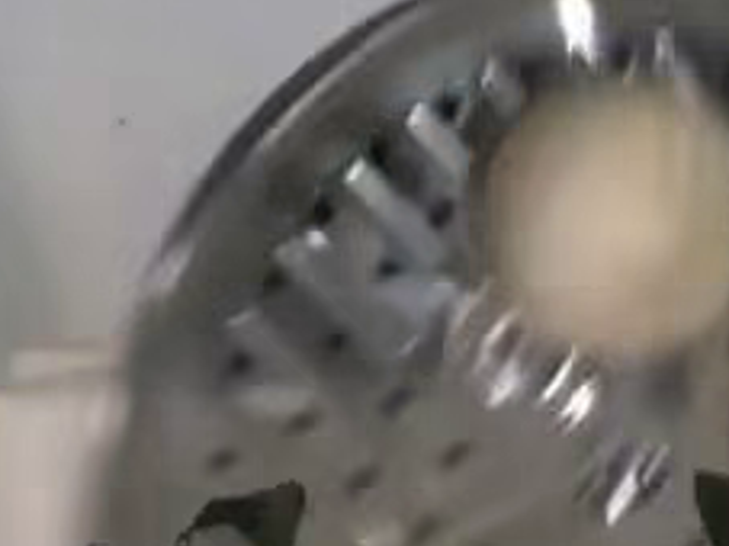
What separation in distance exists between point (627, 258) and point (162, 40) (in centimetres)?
23.6

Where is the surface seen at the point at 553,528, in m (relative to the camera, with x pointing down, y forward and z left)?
(0.078, 0.318, -0.058)

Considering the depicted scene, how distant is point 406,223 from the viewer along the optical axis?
0.297 m

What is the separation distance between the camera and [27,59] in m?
0.422

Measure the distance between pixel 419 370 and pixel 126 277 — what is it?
0.580 ft

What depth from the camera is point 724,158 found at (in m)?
0.266

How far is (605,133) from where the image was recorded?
266 millimetres

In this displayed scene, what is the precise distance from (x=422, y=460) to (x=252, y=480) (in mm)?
49

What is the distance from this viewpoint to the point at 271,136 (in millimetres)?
277

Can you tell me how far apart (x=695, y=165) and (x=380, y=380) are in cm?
10.7

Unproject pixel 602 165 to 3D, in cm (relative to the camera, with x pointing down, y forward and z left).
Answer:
(-2.7, 26.2, -6.0)

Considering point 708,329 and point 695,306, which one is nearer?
point 695,306

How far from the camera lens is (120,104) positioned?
0.428 meters

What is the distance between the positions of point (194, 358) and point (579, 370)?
0.111 metres

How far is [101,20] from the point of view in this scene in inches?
16.63

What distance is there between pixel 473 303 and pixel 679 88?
0.086m

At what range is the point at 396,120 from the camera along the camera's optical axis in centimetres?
29.1

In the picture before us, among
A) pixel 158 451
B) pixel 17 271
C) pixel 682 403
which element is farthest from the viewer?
pixel 17 271

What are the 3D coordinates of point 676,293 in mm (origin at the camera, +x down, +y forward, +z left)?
(5, 265, -80)

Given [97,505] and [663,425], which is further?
[663,425]

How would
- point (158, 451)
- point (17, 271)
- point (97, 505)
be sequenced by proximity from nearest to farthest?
1. point (97, 505)
2. point (158, 451)
3. point (17, 271)

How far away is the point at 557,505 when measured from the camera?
31.7 cm

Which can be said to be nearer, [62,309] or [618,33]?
[618,33]
